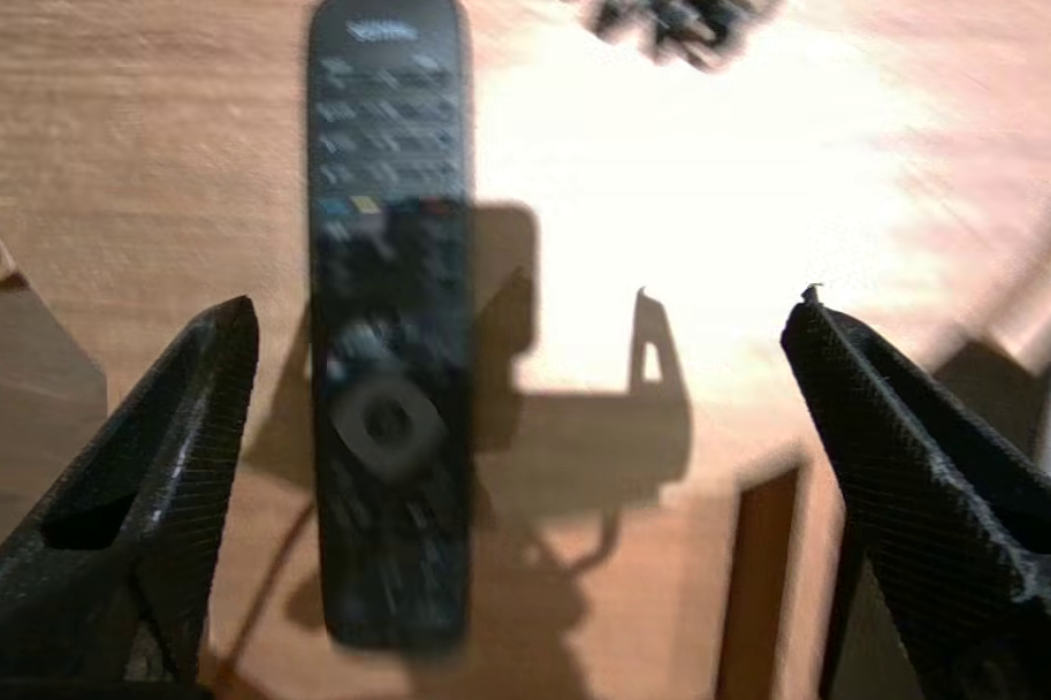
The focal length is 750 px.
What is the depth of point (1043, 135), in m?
0.201
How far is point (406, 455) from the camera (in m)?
0.220
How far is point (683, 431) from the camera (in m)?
0.229
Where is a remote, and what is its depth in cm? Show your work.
Pixel: (390, 310)
Opposite edges: (309, 322), (473, 320)
Apparent size = √((473 − 309)² + (322 − 320)²) = 164 px
True size ≈ 4.8 cm
Depth = focal length × true size ÷ apparent size = 750 × 4.8 ÷ 164 = 22.0 cm
